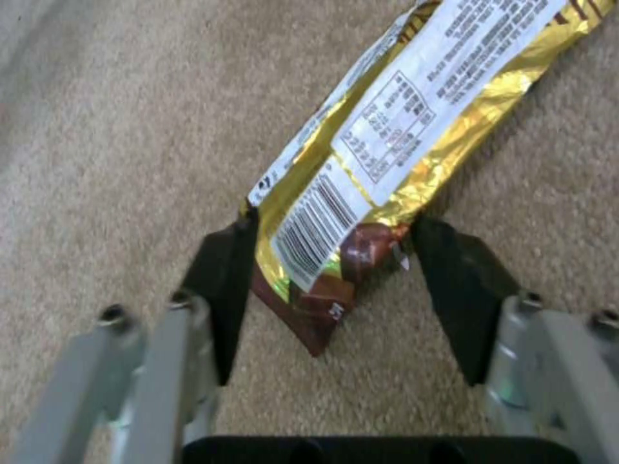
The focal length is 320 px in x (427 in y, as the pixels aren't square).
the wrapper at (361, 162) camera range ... 5.2in
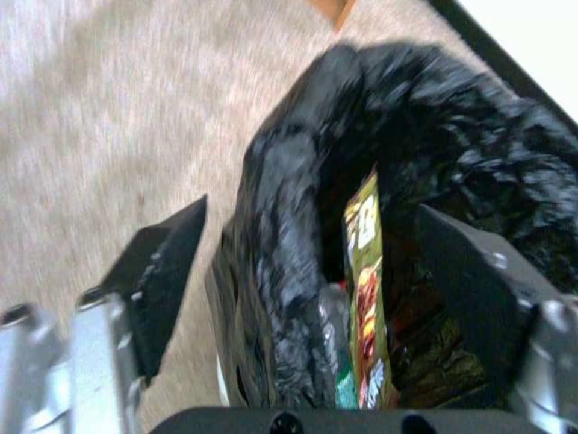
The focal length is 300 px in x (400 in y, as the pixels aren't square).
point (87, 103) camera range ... 14.4in
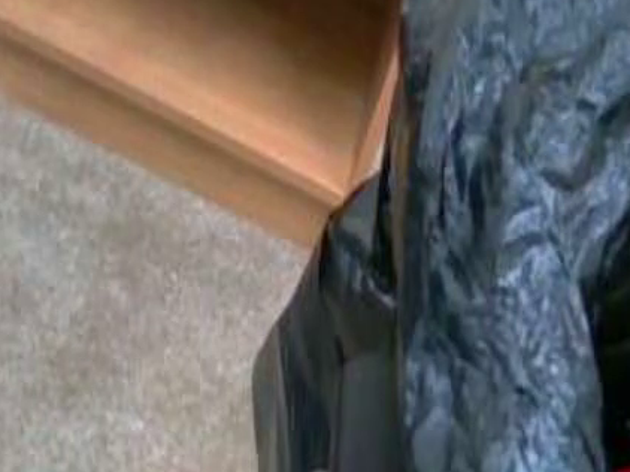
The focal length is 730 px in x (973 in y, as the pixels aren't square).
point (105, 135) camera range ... 27.0in
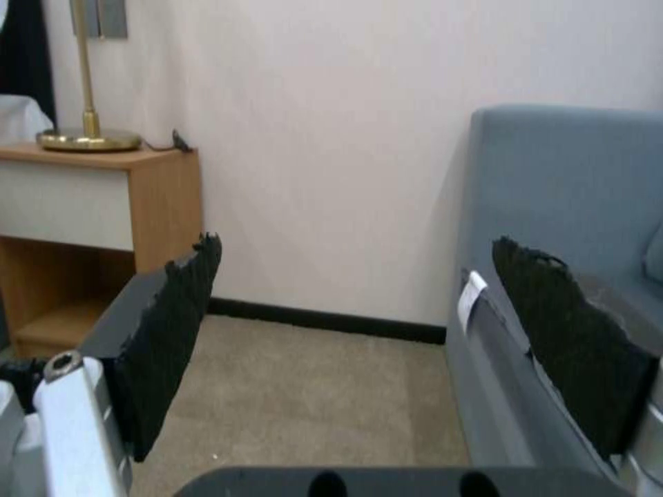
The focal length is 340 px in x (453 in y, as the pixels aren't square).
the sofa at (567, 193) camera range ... 31.6in
